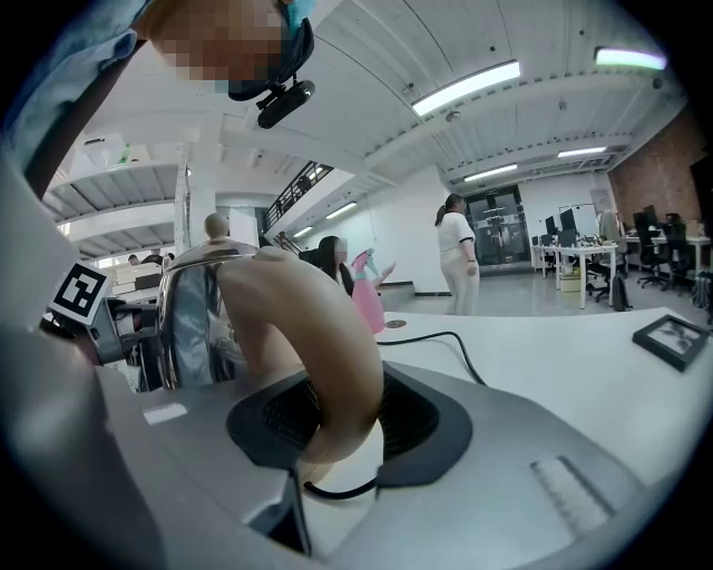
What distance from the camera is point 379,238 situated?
397.7 centimetres

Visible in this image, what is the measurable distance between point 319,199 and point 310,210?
2.133 ft

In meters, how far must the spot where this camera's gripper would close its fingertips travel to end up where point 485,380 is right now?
0.190

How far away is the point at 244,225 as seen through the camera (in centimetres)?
309.1

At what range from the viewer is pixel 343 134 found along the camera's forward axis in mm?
1898

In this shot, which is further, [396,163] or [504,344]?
[396,163]

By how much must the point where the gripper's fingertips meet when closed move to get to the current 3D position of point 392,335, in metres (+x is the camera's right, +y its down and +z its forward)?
(0.088, 0.066, 0.250)

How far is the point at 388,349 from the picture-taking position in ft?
0.999

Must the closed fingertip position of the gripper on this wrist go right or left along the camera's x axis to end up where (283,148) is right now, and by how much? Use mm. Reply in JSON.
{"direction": "left", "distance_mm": 892}

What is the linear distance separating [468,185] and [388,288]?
11.633 ft

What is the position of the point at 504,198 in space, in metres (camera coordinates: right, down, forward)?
(4.110, -2.303, 3.505)

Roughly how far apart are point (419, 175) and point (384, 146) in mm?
1201

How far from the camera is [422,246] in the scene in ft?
10.981

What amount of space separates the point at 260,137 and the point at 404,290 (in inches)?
138.75

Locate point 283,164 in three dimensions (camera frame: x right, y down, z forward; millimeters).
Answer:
(-3139, -5106, 6138)

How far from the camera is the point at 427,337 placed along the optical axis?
0.306 m

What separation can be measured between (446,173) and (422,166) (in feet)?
2.583

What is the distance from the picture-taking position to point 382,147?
2270mm

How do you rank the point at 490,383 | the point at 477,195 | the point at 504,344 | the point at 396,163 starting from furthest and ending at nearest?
the point at 477,195 → the point at 396,163 → the point at 504,344 → the point at 490,383

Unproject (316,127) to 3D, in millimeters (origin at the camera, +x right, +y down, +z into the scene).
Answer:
(-497, -1974, 1684)

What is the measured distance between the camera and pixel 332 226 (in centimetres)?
489.9

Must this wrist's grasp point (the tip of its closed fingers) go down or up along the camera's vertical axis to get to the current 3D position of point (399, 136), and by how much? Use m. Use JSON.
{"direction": "up", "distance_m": 2.239}

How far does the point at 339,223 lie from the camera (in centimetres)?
470.8

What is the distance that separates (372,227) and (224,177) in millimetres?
6293

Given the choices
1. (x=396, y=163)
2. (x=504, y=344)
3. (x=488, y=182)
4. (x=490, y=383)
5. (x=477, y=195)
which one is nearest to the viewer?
(x=490, y=383)

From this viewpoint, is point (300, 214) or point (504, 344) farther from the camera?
point (300, 214)
